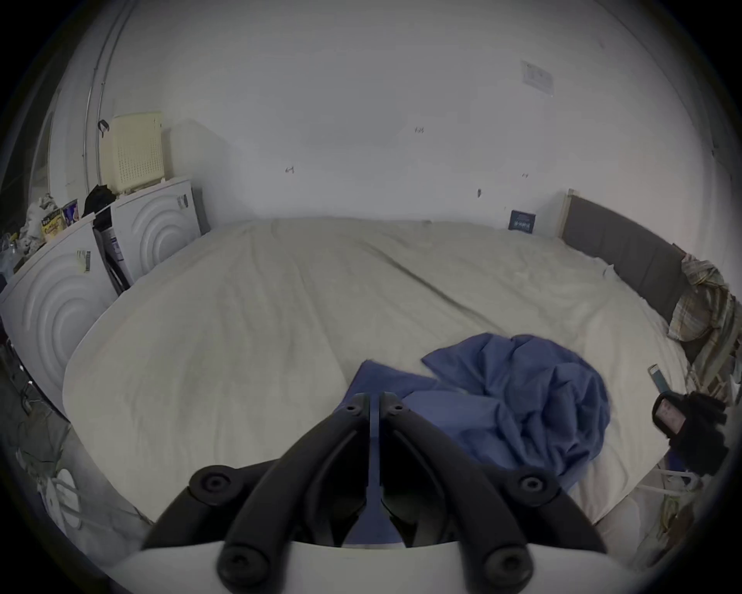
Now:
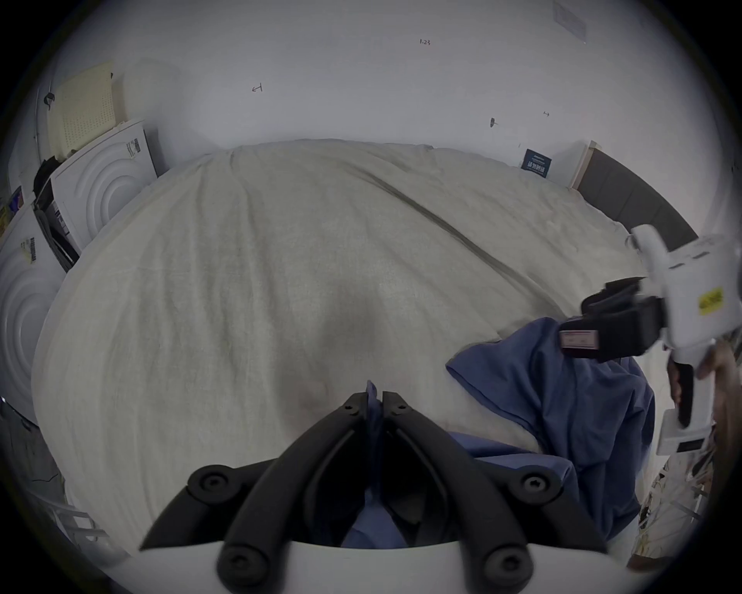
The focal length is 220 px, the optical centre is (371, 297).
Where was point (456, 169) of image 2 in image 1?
[445, 241]
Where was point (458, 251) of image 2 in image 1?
[435, 301]
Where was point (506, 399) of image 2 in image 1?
[458, 379]
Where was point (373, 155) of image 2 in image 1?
[382, 234]
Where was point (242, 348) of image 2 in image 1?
[305, 351]
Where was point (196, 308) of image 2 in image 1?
[272, 331]
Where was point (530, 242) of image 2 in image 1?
[494, 291]
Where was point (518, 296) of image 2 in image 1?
[475, 326]
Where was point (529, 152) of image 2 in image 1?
[514, 213]
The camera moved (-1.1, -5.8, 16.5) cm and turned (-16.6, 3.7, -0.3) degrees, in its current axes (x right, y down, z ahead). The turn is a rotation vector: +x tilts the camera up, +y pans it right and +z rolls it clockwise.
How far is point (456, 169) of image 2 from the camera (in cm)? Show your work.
Match in image 1: (445, 241)
Lens distortion: too large to triangulate
Estimated depth ≈ 51.8 cm
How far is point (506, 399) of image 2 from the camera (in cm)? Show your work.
Match in image 1: (458, 379)
Lens distortion: too large to triangulate
Estimated depth ≈ 15.5 cm
